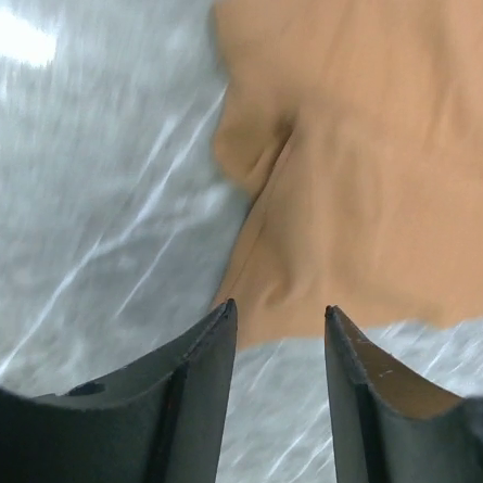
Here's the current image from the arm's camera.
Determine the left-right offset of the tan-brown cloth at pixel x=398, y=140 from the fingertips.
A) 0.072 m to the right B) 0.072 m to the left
A
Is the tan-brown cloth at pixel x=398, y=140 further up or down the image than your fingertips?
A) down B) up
B
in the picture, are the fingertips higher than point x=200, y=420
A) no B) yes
B
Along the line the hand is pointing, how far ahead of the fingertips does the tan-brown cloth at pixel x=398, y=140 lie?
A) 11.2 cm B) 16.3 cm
B
